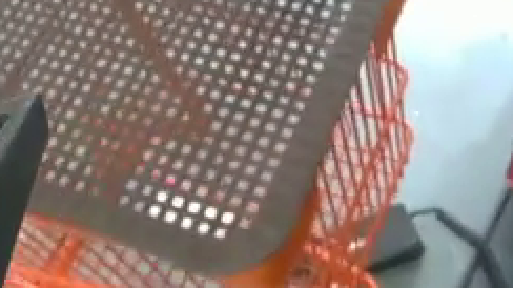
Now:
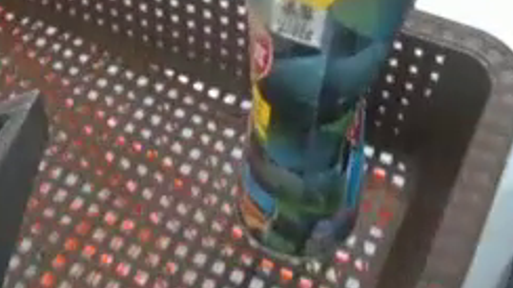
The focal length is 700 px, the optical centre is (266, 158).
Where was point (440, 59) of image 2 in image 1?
out of view
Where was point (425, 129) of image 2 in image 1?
out of view
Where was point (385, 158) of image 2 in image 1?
out of view
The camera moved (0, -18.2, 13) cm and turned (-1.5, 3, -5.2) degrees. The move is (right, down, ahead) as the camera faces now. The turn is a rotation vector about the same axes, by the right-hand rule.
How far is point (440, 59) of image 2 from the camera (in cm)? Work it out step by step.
Same point in image 1: out of view, so can't triangulate
Depth by eye ≈ 34.4 cm
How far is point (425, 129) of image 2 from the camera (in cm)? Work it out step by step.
Same point in image 1: out of view, so can't triangulate
Depth by eye ≈ 36.8 cm
